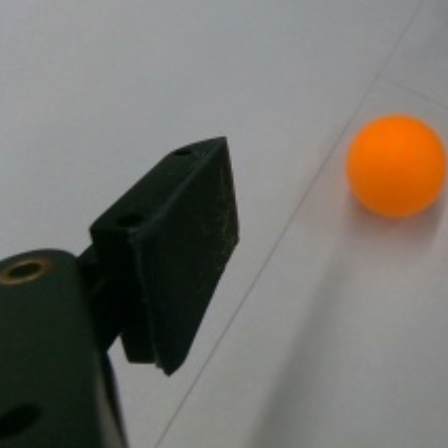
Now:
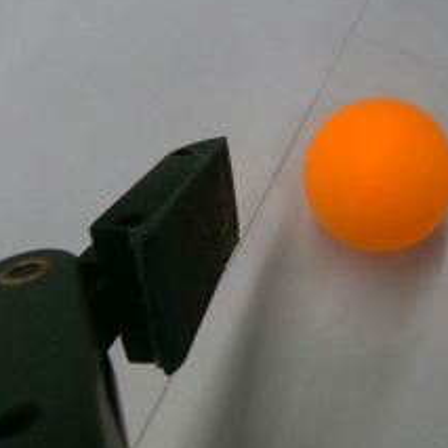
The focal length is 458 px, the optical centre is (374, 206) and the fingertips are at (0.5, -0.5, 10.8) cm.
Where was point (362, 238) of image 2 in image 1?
[384, 204]
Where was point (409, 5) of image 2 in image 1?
[419, 60]
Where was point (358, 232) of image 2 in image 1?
[382, 199]
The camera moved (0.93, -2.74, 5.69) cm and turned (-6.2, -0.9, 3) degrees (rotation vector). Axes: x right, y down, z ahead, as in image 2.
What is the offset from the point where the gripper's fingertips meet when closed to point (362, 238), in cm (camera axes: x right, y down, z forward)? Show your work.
Same point in image 1: (384, 204)
Lens distortion: small
With the camera's turn undone = (384, 204) rotated by (6.2, 0.9, -3) degrees = (390, 154)
Disparity in y = 154 - 238 = -84 px
Pixels from centre = 154 - 206 = -52 px
Depth = (focal length * move down - pixels from centre * move ahead) / disparity = (458 * (-2.74) - (-52) * 5.69) / (-84) = (-1254.92 - (-295.88)) / (-84) = -959.04 / (-84) = 11.4 cm
Right of the camera = (x - centre x) * depth / focal length = (362 - 374) * 11.4 / 458 = -0.3 cm
Down from the camera = (y - centre y) * depth / focal length = (238 - 206) * 11.4 / 458 = 0.8 cm
Offset = (right, down, depth) - fingertips = (-0.3, 0.8, 11.4) - (0.5, -0.5, 10.8) = (-0.8, 1.3, 0.6) cm
Between the fingers? maybe
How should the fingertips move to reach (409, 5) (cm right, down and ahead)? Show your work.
Same point in image 1: (419, 60)
Lens distortion: small
With the camera's turn undone = (419, 60) rotated by (6.2, 0.9, -3) degrees = (419, 0)
Disparity in x = 419 - 409 = 10 px
Pixels from centre = 419 - 374 = 45 px
Depth = (focal length * move right - pixels from centre * move ahead) / disparity = (458 * 0.93 - 45 * 5.69) / 10 = (425.94 - 256.05) / 10 = 169.89 / 10 = 17.0 cm
Right of the camera = (x - centre x) * depth / focal length = (409 - 374) * 17.0 / 458 = 1.3 cm
Down from the camera = (y - centre y) * depth / focal length = (5 - 206) * 17.0 / 458 = -7.5 cm
Offset = (right, down, depth) - fingertips = (1.3, -7.5, 17.0) - (0.5, -0.5, 10.8) = (0.8, -7.0, 6.2) cm
Between the fingers? no
